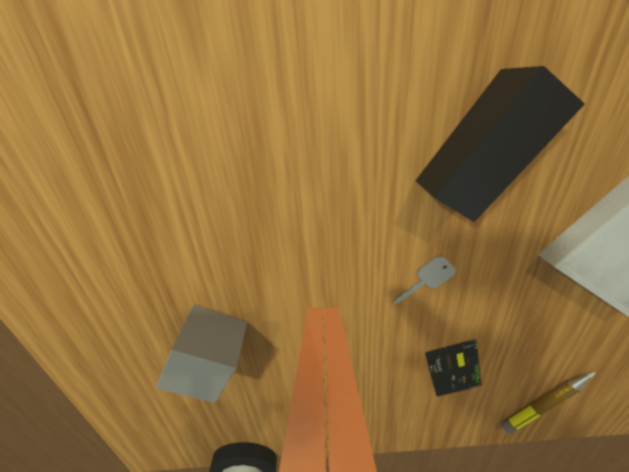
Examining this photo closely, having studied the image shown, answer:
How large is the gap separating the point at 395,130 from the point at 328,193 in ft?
0.204

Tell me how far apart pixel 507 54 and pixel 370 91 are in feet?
0.276

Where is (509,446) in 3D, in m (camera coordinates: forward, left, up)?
(1.851, -1.301, -1.406)

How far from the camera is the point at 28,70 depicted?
163 mm

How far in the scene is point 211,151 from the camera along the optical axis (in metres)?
0.189

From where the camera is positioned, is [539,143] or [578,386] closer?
[539,143]

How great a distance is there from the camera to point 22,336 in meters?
0.265

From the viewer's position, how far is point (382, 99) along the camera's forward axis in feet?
0.581

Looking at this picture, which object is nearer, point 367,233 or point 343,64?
point 343,64

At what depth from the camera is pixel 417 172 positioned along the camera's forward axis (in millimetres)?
201

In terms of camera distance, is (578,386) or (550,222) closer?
(550,222)

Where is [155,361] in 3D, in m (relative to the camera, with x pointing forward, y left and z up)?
(0.288, 0.165, -0.130)

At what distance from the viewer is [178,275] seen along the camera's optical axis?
0.778 feet

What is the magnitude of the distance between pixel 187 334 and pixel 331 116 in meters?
0.199

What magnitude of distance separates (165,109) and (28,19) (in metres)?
0.077

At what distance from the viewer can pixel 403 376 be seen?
314 millimetres

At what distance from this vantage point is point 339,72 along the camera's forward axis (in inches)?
6.65
